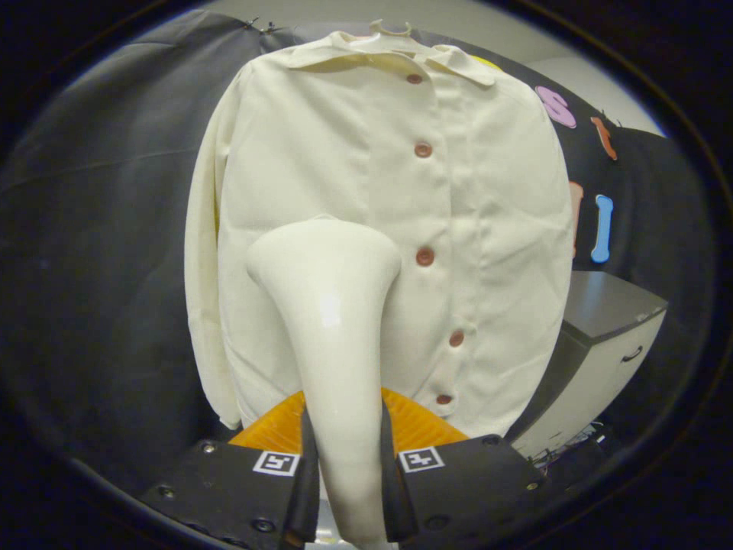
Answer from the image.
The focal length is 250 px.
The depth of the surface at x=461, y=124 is 0.17 meters.
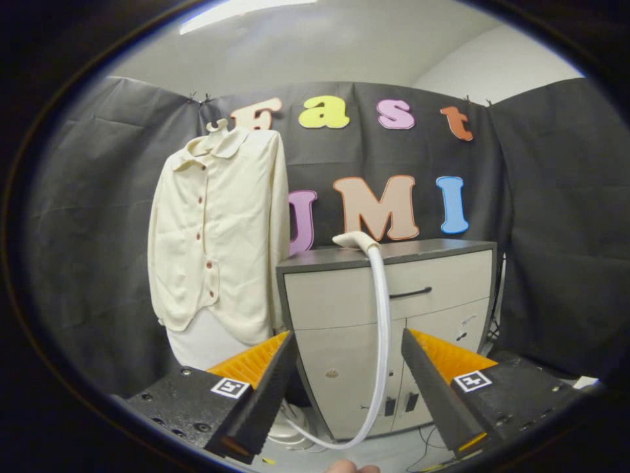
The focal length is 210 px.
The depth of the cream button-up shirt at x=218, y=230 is 0.47 meters.
